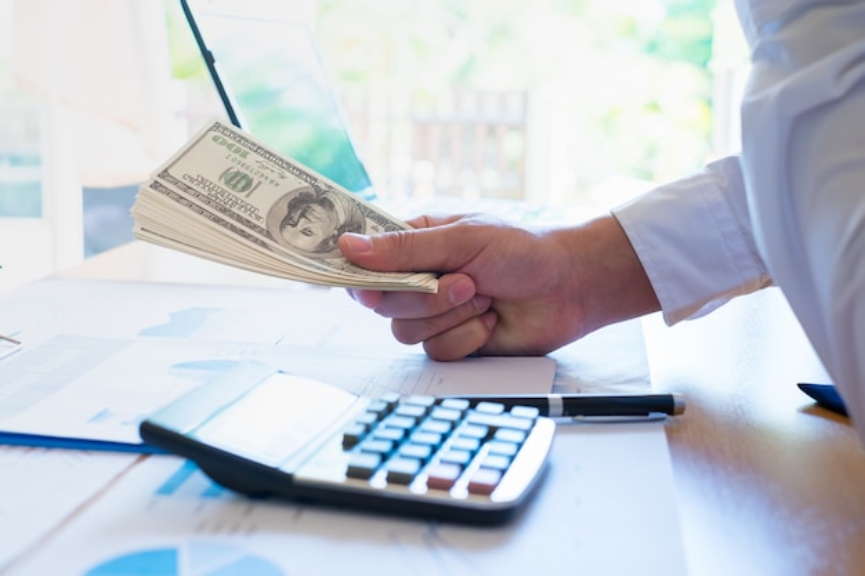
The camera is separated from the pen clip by 67.3 cm.
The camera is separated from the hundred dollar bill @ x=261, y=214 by 78.0 cm.
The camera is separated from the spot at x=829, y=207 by 66.4 cm.
